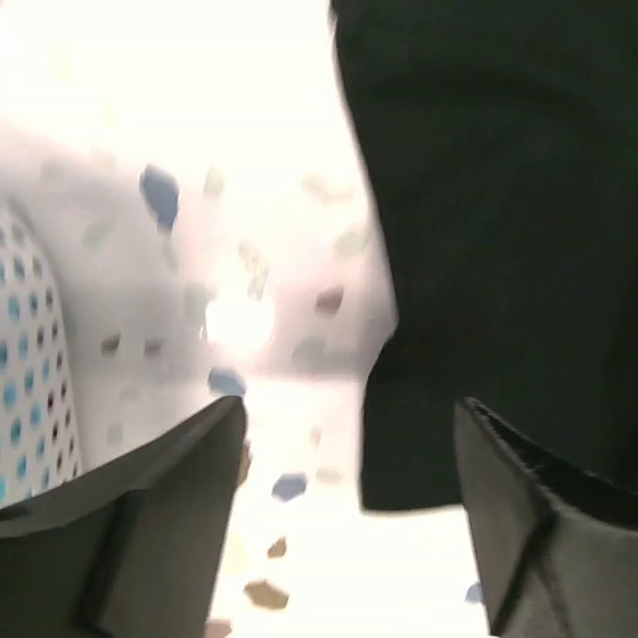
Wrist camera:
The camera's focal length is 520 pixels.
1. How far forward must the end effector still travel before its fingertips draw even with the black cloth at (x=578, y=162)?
8.1 cm.
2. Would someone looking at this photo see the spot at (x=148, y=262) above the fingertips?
Yes.
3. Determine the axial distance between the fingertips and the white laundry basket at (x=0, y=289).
2.3 cm.
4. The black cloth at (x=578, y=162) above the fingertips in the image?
Yes.
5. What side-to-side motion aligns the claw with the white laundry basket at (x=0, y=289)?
Left: 9.7 cm.
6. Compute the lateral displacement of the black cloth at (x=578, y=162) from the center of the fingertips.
Right: 7.9 cm.
